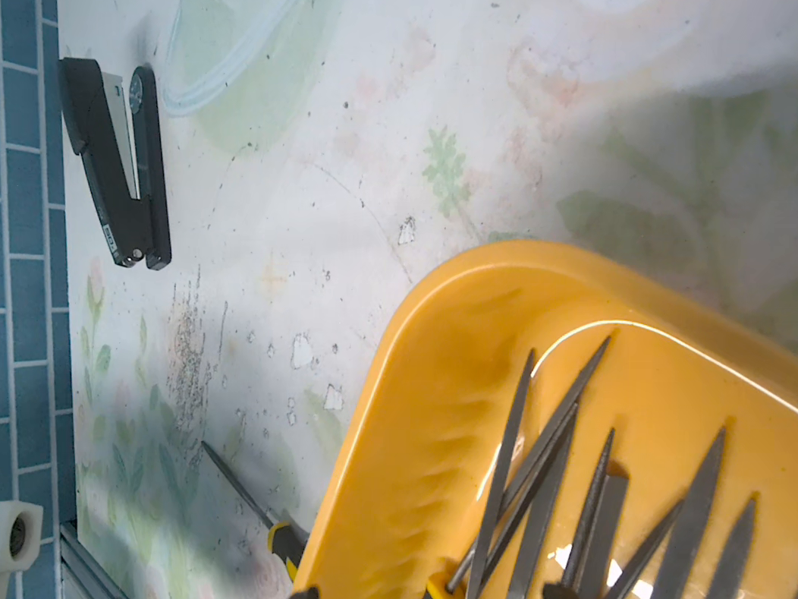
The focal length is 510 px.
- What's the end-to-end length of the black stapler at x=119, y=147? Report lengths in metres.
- 0.142 m or so.
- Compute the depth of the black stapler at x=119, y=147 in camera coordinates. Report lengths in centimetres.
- Close to 39.4 cm.
